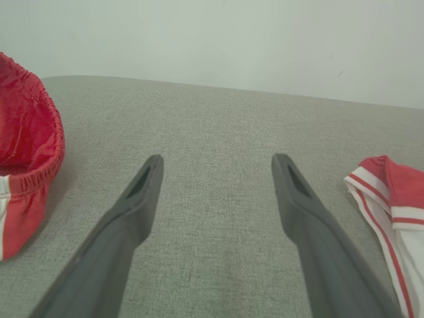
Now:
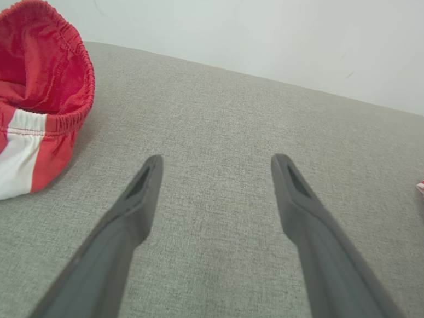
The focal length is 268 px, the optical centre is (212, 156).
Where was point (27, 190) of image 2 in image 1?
out of view
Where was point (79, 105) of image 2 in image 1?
[48, 156]
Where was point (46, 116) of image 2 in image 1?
[8, 178]
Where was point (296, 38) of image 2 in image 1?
[279, 44]
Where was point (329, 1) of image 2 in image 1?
[308, 4]
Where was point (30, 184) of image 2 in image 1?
[2, 251]
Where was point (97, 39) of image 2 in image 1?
[75, 72]
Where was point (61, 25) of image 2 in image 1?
[21, 75]
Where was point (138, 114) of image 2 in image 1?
[118, 152]
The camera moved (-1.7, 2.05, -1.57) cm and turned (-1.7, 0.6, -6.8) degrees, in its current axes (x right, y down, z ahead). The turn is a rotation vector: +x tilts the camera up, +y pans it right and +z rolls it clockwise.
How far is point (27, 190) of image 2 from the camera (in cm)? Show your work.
In image 1: out of view, so can't triangulate
Depth ≈ 18.3 cm
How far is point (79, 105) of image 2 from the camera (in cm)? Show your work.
In image 1: (48, 156)
Lens distortion: small
Without the rotation = (48, 156) rotated by (1.7, -0.6, 6.8) degrees = (46, 128)
Parallax in x = 46 − 79 = -33 px
Pixels from centre = 46 − 212 = -166 px
Depth = (focal length × move right − pixels from centre × move ahead) / parallax = (268 × (-1.7) − (-166) × (-1.57)) / (-33) = (-455.6 − 260.62) / (-33) = -716.22 / (-33) = 21.7 cm
